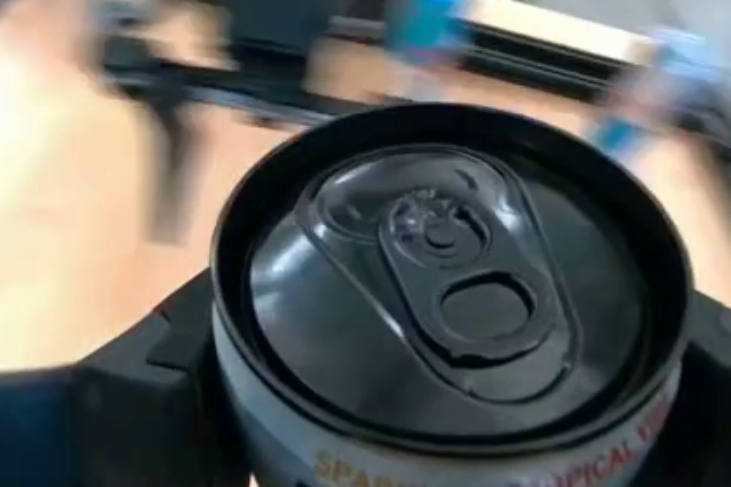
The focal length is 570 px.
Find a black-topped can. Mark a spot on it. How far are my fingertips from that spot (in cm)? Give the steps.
Where the fingertips would meet: pixel (408, 272), depth ≈ 10.9 cm
Black-topped can: pixel (450, 271), depth ≈ 7.4 cm
Ahead = object depth - fingertip depth = 7.4 - 10.9 = -3.5 cm
Right of the fingertips ≈ 0.2 cm
Down from the fingertips ≈ -0.6 cm
Straight-line distance = sqrt(ahead^2 + right^2 + down^2) = sqrt((-3.5)^2 + 0.2^2 + (-0.6)^2) = 3.6 cm
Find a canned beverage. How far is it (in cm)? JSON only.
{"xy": [428, 34], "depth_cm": 44.5}
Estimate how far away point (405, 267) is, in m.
0.074
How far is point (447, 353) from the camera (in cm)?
6.6
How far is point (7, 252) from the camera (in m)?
0.348
